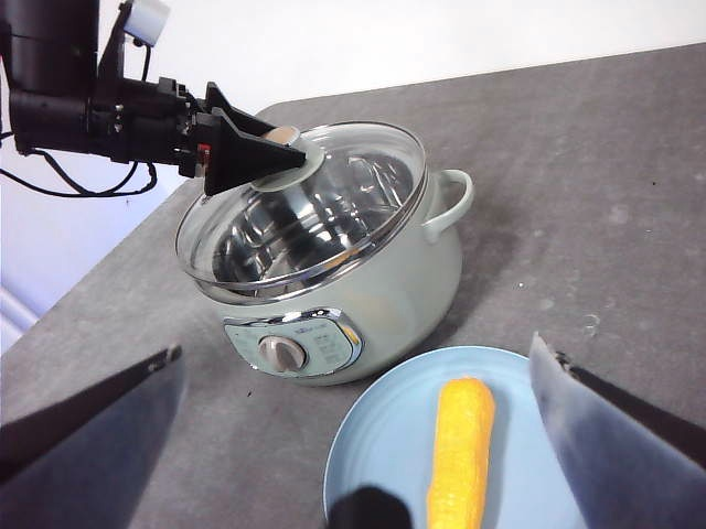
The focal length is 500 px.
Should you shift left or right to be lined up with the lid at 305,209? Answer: Left, no doubt.
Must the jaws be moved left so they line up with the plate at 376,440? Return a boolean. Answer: False
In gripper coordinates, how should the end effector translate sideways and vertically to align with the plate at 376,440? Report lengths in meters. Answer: It's 0.01m right and 0.21m down in the gripper's frame.
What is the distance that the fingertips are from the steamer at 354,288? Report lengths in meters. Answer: 0.24m in a straight line.
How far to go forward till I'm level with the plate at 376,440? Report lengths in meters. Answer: 0.21m from the fingertips.
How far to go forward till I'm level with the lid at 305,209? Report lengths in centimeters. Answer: 42cm.
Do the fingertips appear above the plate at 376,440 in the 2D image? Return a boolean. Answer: True.
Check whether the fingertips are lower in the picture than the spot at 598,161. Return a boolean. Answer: True.
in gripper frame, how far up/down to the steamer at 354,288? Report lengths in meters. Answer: You'd move 0.08m down.
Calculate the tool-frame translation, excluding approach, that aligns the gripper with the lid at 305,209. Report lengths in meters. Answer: The alignment correction needed for the lid at 305,209 in the end effector's frame is 0.06m left and 0.07m down.
